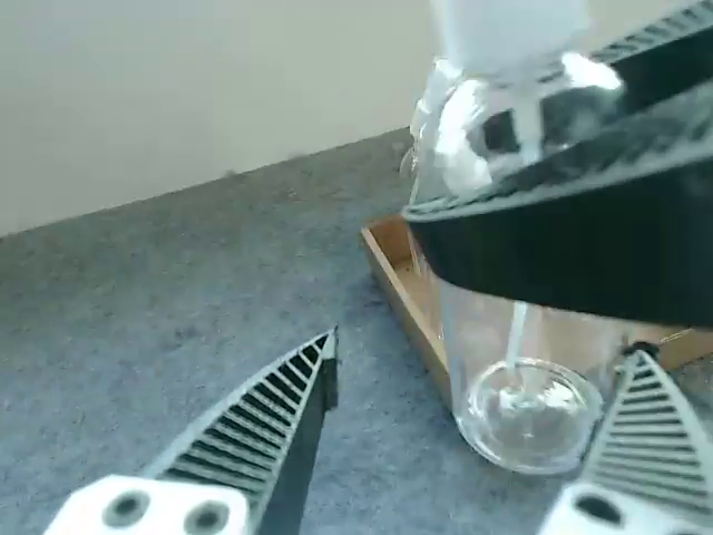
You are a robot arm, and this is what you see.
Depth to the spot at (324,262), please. It's 15 inches away.
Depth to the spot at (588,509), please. It's 3 inches away.
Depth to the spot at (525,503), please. It's 9 inches away.
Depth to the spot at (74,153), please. It's 18 inches away.
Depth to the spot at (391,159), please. It's 18 inches away.
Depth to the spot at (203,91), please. It's 17 inches away.
